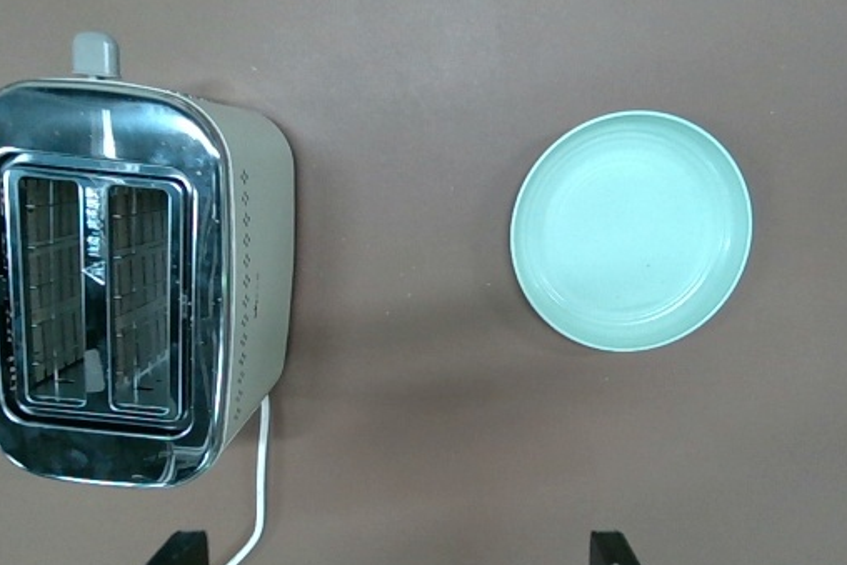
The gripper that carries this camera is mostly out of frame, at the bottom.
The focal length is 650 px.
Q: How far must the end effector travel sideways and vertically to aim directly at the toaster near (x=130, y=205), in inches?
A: 7.0 inches to the left / 3.9 inches up
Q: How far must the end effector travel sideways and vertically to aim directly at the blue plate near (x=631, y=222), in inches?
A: 6.7 inches to the right / 3.7 inches up
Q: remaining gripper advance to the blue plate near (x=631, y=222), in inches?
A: 15.4 inches
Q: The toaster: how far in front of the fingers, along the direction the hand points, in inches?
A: 9.1 inches
